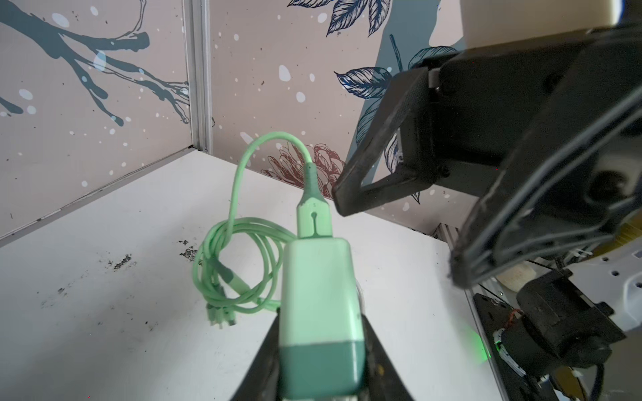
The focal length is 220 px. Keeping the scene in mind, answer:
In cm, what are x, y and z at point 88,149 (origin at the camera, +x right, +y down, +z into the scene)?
(-42.6, -8.1, 41.4)

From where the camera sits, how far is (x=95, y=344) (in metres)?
0.248

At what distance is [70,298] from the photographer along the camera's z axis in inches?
10.85

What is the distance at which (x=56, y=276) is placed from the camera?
290 mm

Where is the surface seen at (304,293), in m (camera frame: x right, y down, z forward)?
(-0.005, 0.030, 0.073)

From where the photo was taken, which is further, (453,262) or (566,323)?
(566,323)

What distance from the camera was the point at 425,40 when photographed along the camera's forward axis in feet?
1.455

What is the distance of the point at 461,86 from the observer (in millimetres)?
110

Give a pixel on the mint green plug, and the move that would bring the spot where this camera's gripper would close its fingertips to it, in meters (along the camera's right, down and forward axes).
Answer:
(319, 288), offset (0.000, -0.022, -0.021)

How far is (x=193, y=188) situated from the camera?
489mm

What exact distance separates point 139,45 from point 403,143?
22.33 inches

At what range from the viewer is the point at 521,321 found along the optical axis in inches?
13.18

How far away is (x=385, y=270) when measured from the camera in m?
0.441

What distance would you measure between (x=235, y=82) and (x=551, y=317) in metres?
0.721

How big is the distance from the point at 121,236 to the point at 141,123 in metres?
0.263

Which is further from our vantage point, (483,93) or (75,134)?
(75,134)

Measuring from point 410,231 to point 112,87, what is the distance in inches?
27.16

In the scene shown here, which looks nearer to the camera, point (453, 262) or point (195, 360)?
point (453, 262)
